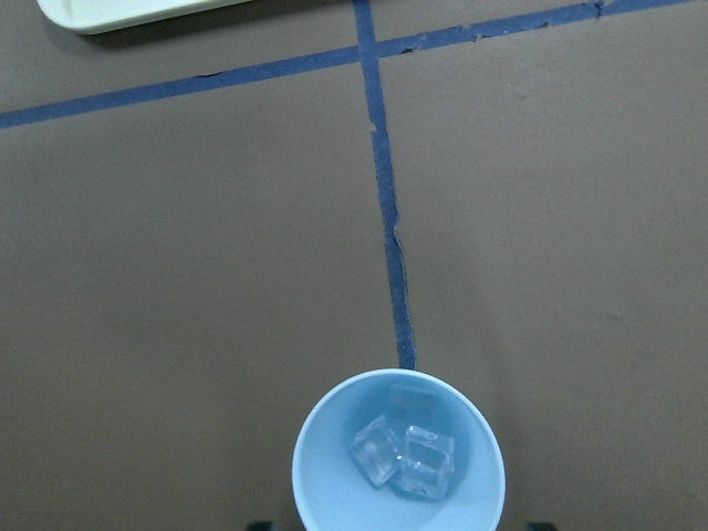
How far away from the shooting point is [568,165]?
27.0 cm

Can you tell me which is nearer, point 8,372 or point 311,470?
point 311,470

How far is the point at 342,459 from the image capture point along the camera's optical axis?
0.243 meters

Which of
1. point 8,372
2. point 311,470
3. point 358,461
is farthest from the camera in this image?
point 8,372

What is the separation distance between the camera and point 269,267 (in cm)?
28.6

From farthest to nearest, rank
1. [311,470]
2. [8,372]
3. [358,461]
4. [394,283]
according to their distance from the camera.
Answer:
[8,372], [394,283], [358,461], [311,470]

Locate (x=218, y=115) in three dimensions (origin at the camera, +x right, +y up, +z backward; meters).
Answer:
(-0.080, 0.087, -0.299)

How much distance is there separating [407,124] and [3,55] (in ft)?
0.854

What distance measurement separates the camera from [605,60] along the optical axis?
27.3cm

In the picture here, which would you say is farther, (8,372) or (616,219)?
(8,372)

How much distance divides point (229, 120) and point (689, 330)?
0.888 ft

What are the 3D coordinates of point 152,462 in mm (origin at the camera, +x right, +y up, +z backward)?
(-113, -110, -283)

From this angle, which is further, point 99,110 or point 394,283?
point 99,110

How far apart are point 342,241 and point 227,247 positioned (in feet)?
0.217

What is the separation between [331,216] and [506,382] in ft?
0.420

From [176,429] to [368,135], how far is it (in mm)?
196

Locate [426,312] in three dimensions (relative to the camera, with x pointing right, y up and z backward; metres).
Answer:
(0.038, -0.026, -0.272)

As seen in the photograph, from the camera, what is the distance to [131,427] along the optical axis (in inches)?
11.30

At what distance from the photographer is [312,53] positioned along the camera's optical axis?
0.295 metres

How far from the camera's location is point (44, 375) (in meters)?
0.297

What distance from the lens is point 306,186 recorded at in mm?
288

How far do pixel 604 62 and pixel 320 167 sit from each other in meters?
0.163

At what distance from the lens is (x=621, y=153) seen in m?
0.268
